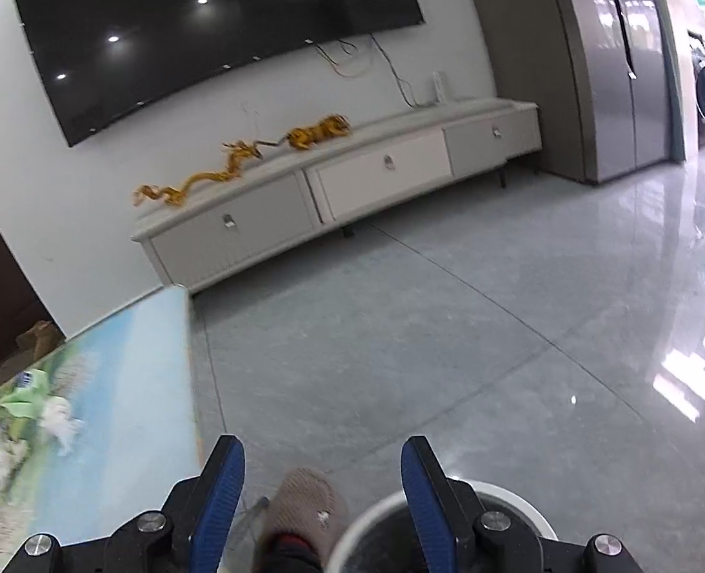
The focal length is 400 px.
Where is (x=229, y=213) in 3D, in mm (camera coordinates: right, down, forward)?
(-418, -261, 1310)

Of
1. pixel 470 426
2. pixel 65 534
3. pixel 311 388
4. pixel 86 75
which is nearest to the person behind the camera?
pixel 65 534

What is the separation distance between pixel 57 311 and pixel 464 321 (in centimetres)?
165.7

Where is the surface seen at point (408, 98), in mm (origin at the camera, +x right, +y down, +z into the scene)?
(271, -890, 1709)

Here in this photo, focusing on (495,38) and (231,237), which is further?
(495,38)

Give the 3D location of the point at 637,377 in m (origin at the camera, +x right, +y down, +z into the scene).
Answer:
(0.660, 0.178, 0.723)

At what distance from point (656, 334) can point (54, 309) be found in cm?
219.8

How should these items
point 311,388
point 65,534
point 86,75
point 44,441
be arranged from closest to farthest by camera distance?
point 65,534 < point 44,441 < point 311,388 < point 86,75

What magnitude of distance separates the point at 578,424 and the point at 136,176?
1643mm

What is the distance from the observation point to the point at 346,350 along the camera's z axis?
105.7 centimetres

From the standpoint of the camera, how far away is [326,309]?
125.3cm

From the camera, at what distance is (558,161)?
1.704 meters

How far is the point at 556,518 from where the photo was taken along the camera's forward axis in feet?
1.747

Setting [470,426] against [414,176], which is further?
[414,176]

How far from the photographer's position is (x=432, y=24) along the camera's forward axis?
5.232ft

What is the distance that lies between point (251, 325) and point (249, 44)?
3.552 ft

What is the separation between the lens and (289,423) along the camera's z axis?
0.885 meters

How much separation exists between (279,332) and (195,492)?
1150 millimetres

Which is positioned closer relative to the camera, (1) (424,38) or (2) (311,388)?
(2) (311,388)

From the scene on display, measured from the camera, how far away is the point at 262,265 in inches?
65.21

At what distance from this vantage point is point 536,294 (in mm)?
1060

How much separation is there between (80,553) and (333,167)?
1.440m

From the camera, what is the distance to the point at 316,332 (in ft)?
3.812
